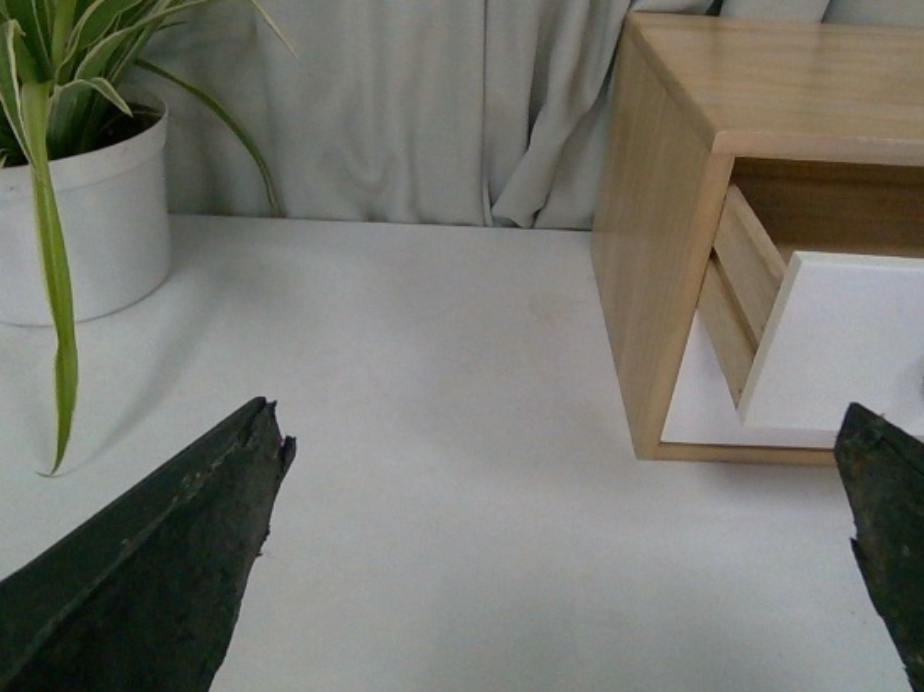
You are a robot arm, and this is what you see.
**Question:** how far is the white pot at (76, 221) in front of gripper along the direction its pointing
Answer in a sentence.
**Answer:** The axial distance from the jaws to the white pot at (76, 221) is 328 millimetres.

**Question:** What lateral correction lines the TCP up with the drawer at (880, 356)? Answer in a sentence.
**Answer:** The side offset from the fingertips to the drawer at (880, 356) works out to 132 millimetres right.

**Question:** Along the direction of approach, how far does the drawer at (880, 356) lie ahead of the tips? Answer in a sentence.
**Answer:** Along the tool axis, the drawer at (880, 356) sits beyond the tool tip by 121 millimetres.

